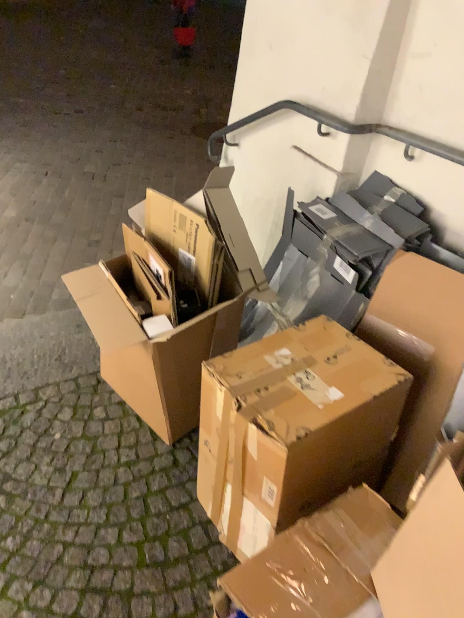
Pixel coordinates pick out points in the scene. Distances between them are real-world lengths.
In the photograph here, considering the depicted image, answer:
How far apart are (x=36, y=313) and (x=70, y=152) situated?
2727mm

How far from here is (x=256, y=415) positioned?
1.14 m

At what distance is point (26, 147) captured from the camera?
4.86 m

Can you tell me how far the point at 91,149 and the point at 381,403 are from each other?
4.47 m

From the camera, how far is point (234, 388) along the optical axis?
46.5 inches

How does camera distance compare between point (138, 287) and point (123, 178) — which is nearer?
point (138, 287)

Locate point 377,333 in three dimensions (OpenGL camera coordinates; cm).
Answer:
(43, -9, -152)

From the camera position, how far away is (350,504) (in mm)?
1147

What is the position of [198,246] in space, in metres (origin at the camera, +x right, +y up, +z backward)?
(-0.10, 0.16, -1.50)

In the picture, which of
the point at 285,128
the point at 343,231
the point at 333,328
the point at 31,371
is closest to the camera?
the point at 333,328

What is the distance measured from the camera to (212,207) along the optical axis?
1.64 metres

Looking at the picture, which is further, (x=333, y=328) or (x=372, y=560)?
(x=333, y=328)

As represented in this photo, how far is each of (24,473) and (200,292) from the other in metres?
0.77

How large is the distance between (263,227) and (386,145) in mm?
716

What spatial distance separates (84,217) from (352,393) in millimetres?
3170

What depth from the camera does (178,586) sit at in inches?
51.3

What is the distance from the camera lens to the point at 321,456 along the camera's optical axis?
113 centimetres

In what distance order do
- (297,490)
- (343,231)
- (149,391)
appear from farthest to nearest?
(343,231) > (149,391) > (297,490)

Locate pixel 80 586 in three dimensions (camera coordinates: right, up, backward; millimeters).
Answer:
(-375, -705, -1279)

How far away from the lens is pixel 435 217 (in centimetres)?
170

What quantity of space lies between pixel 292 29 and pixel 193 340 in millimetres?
1345

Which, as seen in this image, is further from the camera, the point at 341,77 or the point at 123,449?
the point at 341,77

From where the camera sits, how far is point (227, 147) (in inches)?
99.3
